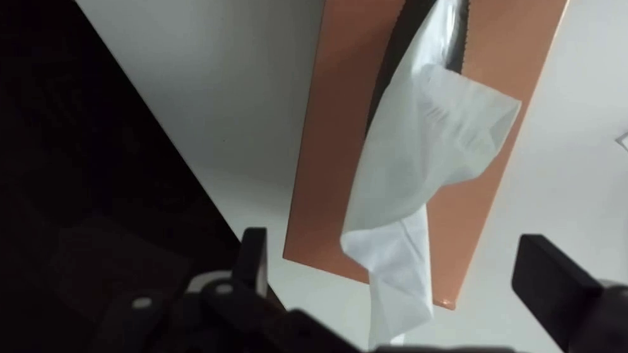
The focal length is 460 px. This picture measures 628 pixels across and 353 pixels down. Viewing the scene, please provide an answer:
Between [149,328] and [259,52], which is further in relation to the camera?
[259,52]

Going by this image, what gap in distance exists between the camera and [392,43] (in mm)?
241

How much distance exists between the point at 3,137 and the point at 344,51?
1.527ft

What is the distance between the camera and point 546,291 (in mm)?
140

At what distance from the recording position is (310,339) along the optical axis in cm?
8.8

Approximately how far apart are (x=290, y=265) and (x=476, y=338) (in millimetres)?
190

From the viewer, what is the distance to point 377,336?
0.662 feet

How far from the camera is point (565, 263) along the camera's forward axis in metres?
0.135

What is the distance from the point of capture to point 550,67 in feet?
1.112

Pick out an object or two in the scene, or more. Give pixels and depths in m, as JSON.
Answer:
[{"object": "white tissue", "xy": [393, 186], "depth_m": 0.178}, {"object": "salmon-pink box", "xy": [329, 148], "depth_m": 0.273}]

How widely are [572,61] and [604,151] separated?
0.236 feet

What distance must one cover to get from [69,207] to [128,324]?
0.524 metres

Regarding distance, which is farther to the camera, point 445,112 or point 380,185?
point 445,112

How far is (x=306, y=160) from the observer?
0.280 meters

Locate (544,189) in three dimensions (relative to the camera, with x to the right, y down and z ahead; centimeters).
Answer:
(18.1, 1.0, 36.8)

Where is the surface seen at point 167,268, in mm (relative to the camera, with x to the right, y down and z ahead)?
(-174, 110, 543)

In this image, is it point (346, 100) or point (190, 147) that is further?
point (190, 147)

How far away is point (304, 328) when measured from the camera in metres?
0.092
